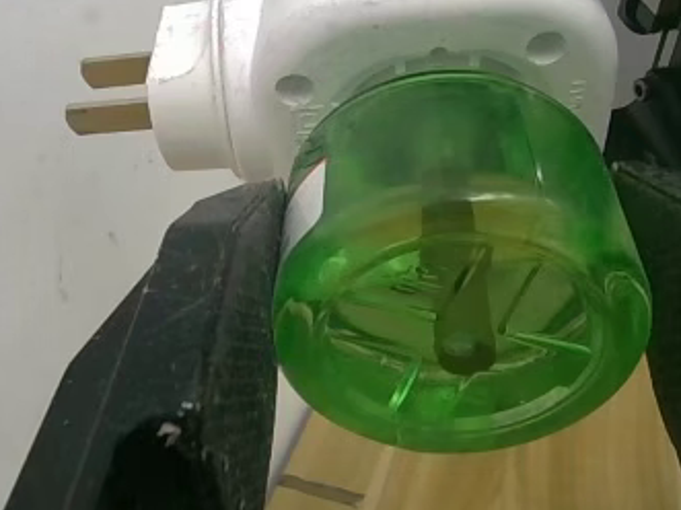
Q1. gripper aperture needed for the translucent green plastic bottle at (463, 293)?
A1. ~37 mm.

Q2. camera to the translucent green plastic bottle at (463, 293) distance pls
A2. ~86 mm.

